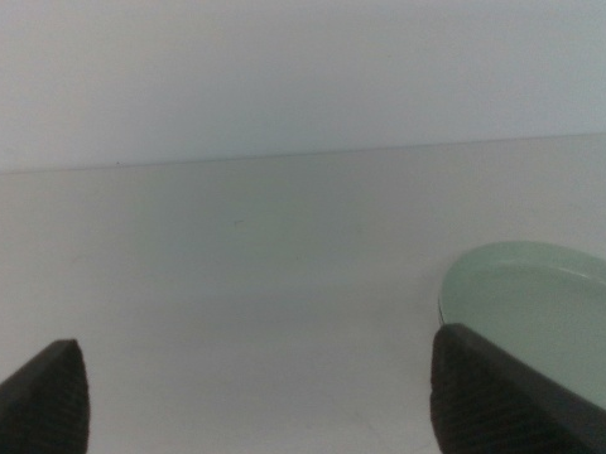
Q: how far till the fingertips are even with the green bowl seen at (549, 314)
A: About 30.6 cm.
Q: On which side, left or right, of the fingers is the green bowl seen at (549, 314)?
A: Right.
